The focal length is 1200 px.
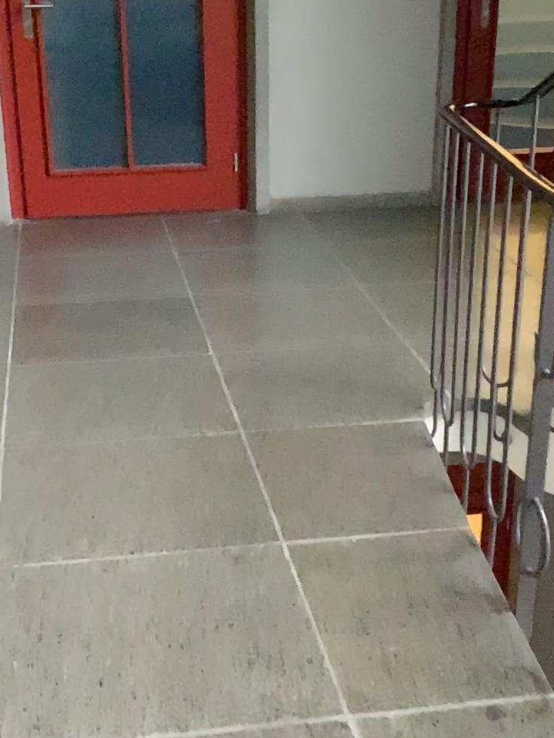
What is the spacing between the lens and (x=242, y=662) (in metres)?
2.44

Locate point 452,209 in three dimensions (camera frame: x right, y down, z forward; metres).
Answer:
(0.46, -0.42, 3.17)

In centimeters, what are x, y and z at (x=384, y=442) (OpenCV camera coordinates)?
(31, 21, 344)

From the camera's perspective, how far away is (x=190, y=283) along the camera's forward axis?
16.1 ft

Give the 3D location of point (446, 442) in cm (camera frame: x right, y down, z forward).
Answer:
(45, 20, 323)

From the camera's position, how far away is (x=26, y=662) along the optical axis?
242cm

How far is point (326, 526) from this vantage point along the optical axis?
9.73 ft

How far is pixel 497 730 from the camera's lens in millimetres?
2232

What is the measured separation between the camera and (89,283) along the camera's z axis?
4874 mm

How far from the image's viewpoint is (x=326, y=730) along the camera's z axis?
2.23 meters

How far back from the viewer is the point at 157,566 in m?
2.78

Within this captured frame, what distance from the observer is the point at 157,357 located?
13.4ft
